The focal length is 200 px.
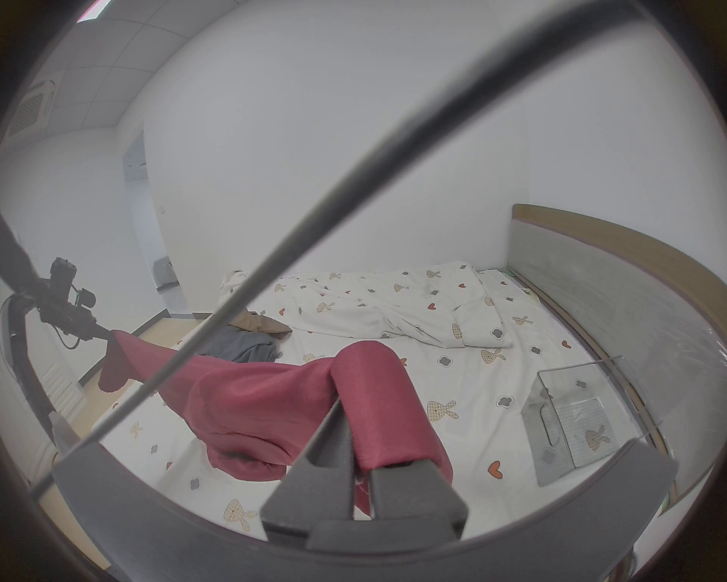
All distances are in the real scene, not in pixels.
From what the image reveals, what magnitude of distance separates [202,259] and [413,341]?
1.854 metres

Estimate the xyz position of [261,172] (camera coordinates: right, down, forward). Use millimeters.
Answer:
(-648, -757, 1056)

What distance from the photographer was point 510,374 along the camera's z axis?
0.477m

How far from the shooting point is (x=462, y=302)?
2.551ft

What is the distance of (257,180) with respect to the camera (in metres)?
1.081

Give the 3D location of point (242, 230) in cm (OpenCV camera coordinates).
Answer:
(-87.7, -44.5, 126.3)

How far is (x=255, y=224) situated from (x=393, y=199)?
939mm

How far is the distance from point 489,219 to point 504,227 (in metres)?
0.122

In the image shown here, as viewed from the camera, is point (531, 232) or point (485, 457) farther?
point (531, 232)

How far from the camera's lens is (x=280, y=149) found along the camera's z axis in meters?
0.975

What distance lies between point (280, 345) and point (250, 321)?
0.163 m

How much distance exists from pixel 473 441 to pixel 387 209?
1.113m

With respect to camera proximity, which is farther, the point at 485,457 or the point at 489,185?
the point at 489,185

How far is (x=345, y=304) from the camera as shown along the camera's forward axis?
33.95 inches

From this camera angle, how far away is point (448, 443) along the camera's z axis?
0.358 metres

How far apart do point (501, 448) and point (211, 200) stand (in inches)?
79.14

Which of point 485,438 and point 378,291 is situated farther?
point 378,291

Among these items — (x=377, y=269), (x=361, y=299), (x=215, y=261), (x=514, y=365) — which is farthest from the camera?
(x=215, y=261)

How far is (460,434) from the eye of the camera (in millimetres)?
370

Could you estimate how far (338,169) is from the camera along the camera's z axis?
100.4 centimetres

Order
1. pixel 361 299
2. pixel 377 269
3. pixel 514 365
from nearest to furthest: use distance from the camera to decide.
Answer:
pixel 514 365
pixel 361 299
pixel 377 269

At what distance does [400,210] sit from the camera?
1.082m

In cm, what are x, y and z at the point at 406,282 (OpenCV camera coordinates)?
(23.0, -4.6, 101.5)
